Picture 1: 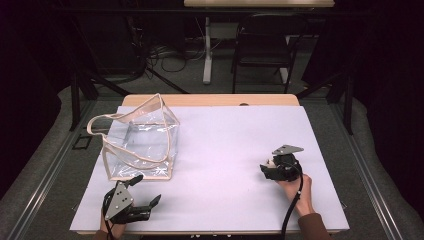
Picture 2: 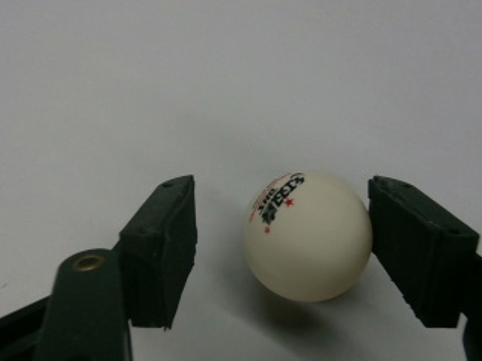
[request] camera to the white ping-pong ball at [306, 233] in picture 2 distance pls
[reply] around 9 cm
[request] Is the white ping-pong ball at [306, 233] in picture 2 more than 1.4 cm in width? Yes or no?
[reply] yes
